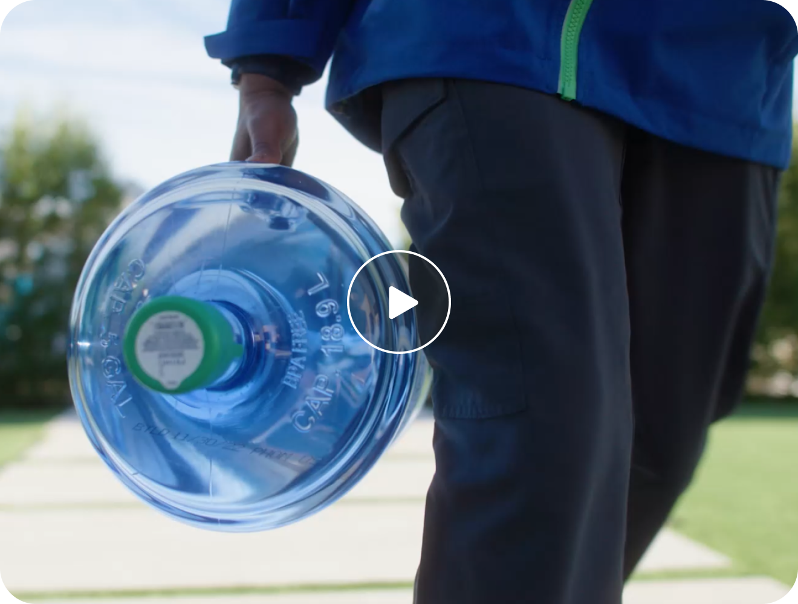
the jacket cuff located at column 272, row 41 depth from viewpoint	100 centimeters
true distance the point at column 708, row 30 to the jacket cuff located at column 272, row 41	33 centimeters
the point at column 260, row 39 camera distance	100 centimeters
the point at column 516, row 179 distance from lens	85 centimeters
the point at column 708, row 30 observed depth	95 centimeters
